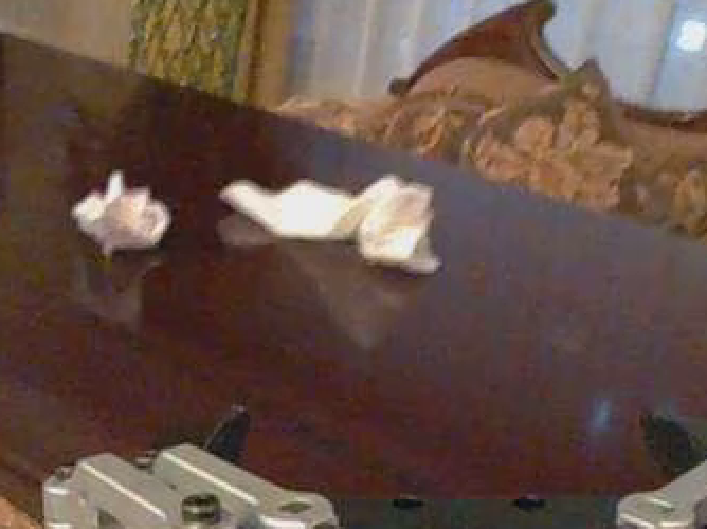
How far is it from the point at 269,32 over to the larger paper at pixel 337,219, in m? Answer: approx 2.637 m
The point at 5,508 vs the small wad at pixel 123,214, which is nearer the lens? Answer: The point at 5,508 is closest.
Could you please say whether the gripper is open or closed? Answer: The gripper is open, with its two fingers spread well apart.
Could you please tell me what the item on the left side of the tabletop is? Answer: It looks like a small crumpled wad of white paper or tissue.
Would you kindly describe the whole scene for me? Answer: Two crumpled white pieces of paper or tissue rest on a dark, glossy tabletop that shows their reflections. Behind the table there is ornate carved or patterned furniture with a curved wooden trim, along with pale curtain-like folds. Parts of a silver and black gripper are visible along the bottom edge.
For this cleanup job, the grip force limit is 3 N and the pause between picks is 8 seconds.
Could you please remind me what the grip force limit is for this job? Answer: 3 N
